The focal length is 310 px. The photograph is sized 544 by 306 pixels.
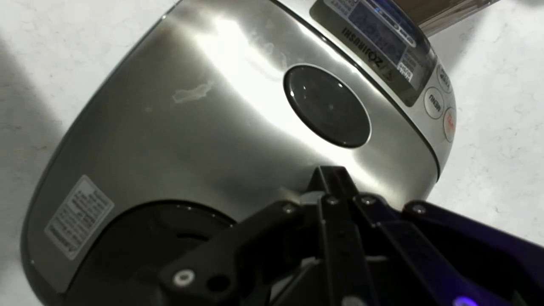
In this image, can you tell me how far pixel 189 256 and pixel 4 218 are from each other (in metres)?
0.433

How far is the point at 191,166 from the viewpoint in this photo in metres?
0.159

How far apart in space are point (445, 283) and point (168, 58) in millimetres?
152

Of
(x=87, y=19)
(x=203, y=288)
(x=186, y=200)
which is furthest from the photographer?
(x=87, y=19)

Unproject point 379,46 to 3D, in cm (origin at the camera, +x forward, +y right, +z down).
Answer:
(18.6, 6.3, -6.4)

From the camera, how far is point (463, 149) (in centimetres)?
42.4

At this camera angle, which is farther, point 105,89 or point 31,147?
point 31,147

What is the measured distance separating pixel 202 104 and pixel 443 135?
0.501 feet

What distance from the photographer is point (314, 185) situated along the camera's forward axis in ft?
0.523

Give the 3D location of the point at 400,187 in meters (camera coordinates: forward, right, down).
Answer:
(0.183, 0.074, 0.019)

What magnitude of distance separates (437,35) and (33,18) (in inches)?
18.62

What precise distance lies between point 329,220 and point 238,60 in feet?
0.322

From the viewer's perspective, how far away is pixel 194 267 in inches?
3.50

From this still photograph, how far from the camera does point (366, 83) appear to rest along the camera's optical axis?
177 millimetres

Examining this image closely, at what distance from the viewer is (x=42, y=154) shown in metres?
0.377

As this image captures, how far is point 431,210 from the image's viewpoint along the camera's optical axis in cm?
11.8

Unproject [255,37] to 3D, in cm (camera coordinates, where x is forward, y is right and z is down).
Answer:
(16.4, -1.0, -6.2)

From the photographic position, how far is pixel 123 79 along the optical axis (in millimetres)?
164

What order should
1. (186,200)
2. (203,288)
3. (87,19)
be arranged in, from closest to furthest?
(203,288) < (186,200) < (87,19)

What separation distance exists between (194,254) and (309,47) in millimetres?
124

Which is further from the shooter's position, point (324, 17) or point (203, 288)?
point (324, 17)

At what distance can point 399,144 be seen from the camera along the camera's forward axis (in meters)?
0.183

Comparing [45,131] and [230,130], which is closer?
[230,130]
